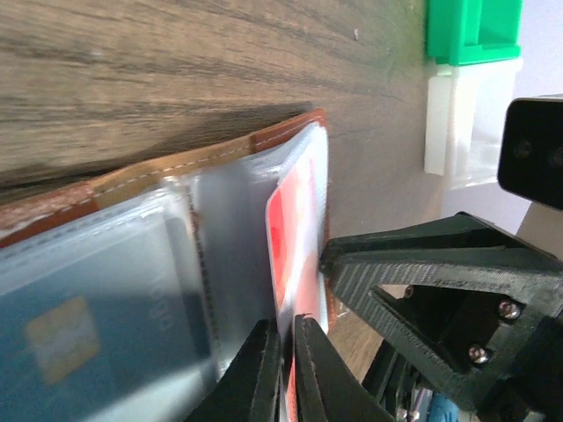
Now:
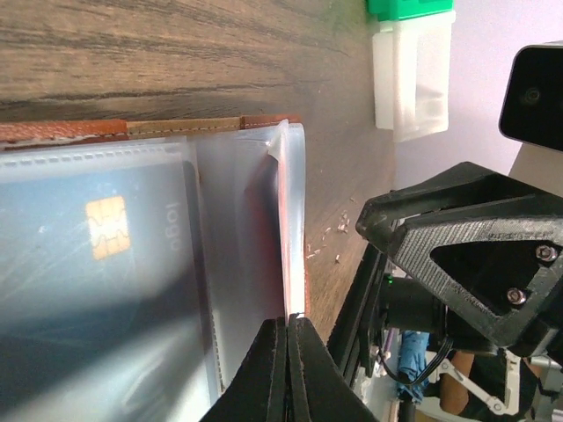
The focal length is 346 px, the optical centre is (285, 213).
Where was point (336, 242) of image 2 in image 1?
hidden
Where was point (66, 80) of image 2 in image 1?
[91, 155]
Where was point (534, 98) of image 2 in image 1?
moved
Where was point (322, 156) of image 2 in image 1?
[365, 206]
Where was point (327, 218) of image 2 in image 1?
hidden
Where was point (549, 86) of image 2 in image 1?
moved
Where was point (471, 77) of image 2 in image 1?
hidden
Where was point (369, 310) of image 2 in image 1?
[399, 368]
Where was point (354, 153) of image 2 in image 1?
[398, 200]
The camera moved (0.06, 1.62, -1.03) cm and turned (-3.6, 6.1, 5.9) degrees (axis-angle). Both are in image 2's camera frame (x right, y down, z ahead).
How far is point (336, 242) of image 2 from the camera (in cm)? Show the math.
In image 1: hidden, so can't triangulate
Depth by eye ≈ 26.4 cm
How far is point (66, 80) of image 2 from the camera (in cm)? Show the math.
In image 1: (91, 155)
Lens distortion: small
Corrected for the turn = (91, 155) rotated by (3.6, -6.1, -5.9) degrees = (30, 151)
Parallax in y = 151 - 80 = 71 px
Pixels from centre = 151 - 213 = -62 px
Depth = (focal length · move down - pixels from centre · move ahead) / parallax = (346 · 1.62 - (-62) · (-1.03)) / 71 = (560.52 - 63.86) / 71 = 496.66 / 71 = 7.0 cm
